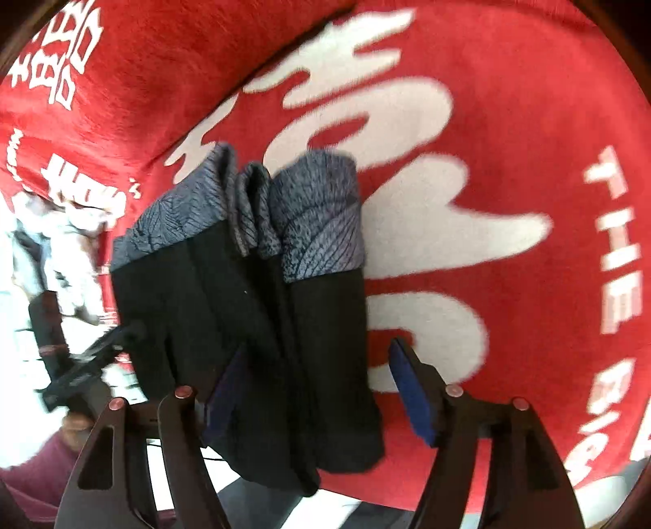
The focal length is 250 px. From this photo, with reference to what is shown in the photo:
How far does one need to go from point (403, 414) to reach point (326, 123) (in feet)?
0.65

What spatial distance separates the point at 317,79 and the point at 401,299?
174 millimetres

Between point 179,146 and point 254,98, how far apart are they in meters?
0.16

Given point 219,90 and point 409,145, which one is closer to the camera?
point 409,145

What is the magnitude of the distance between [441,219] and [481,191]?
27 mm

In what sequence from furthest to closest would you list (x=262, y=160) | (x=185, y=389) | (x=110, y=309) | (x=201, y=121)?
(x=110, y=309), (x=201, y=121), (x=262, y=160), (x=185, y=389)

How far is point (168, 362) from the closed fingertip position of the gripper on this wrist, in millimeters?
140

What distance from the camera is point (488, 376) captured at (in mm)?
107

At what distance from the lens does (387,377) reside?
0.14 m

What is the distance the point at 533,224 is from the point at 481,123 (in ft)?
0.20

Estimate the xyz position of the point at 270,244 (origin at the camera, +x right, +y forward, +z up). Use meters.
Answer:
(-0.022, 0.105, 0.014)

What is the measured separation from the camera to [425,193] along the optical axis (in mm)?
122

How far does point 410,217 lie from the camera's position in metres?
0.13

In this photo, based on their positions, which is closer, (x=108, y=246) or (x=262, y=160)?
(x=262, y=160)

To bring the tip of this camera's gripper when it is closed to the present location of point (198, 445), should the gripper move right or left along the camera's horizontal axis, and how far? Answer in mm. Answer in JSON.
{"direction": "left", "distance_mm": 37}

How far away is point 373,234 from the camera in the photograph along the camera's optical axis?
0.455ft

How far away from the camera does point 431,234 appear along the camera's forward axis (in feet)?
0.40

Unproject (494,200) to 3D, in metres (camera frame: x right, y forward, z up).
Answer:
(0.088, 0.102, 0.039)

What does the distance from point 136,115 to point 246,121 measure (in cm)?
19.7

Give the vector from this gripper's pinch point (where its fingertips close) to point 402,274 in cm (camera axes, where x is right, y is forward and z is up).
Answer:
(4.2, 0.2, 3.8)

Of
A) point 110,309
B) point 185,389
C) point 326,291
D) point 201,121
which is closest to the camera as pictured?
point 185,389

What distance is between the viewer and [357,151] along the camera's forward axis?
0.461 ft

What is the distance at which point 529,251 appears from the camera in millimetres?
93

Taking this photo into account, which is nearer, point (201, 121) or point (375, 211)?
point (375, 211)

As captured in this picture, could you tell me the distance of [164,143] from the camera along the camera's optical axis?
11.19 inches

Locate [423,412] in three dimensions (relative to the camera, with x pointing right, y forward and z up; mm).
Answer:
(34, 71, -46)

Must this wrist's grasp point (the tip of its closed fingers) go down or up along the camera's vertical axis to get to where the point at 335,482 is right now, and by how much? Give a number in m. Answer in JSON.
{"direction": "down", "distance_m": 0.149}
